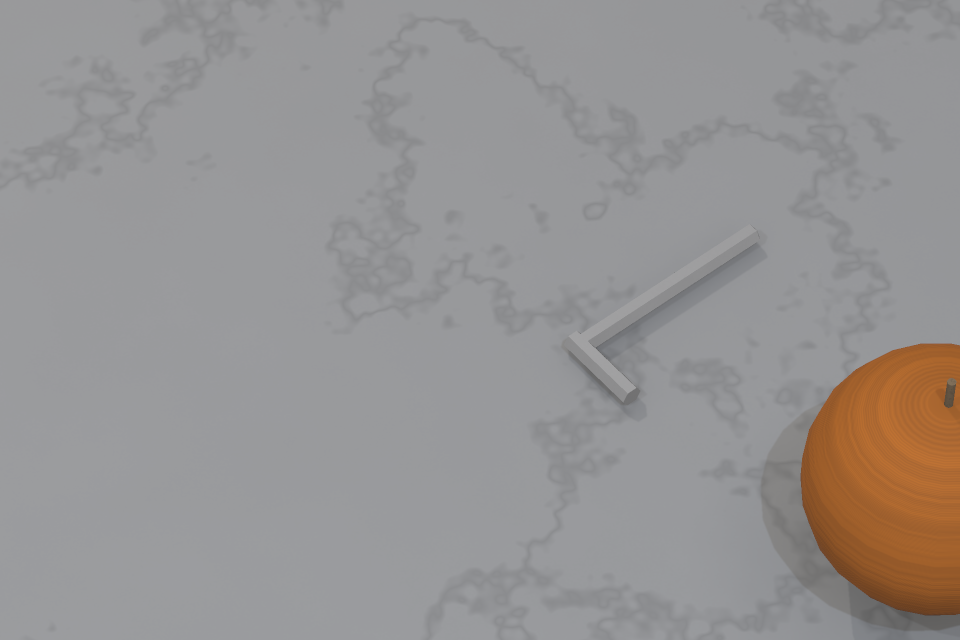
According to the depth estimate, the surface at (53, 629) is 113.2 cm from the camera.
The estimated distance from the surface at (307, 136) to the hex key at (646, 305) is 12.6 cm.
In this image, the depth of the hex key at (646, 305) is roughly 119.6 cm.
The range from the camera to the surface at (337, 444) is 117.1 cm.
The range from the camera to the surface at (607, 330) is 119.0 cm.
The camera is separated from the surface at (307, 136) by 124.4 cm.
